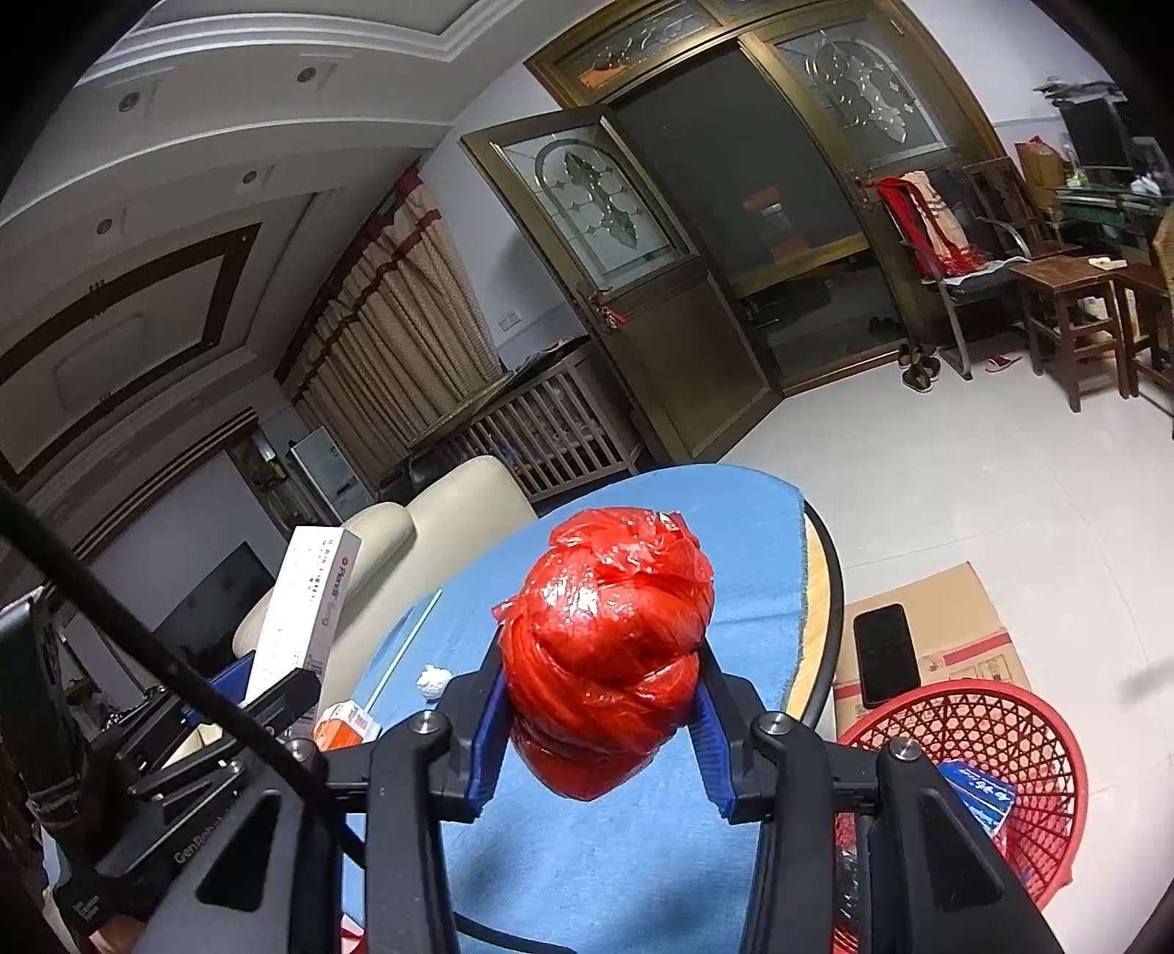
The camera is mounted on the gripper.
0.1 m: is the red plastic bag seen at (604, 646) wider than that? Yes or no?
No.
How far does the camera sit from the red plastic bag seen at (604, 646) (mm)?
87
